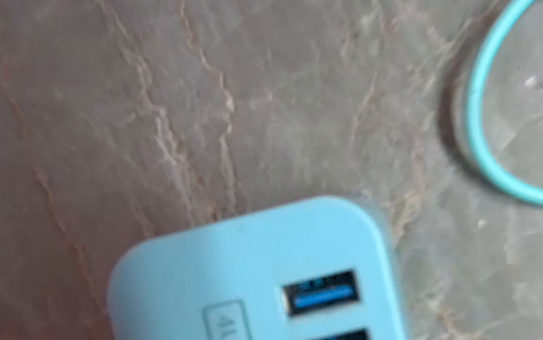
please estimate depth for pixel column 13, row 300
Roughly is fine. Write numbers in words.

Thirteen centimetres.

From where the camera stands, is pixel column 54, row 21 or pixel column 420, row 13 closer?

Pixel column 420, row 13.

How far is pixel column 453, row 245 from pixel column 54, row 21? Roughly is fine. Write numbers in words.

Eleven centimetres.

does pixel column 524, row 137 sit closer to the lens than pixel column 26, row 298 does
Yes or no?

Yes.

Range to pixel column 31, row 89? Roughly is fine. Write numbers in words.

Thirteen centimetres.

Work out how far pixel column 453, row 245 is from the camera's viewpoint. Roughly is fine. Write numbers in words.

Ten centimetres.

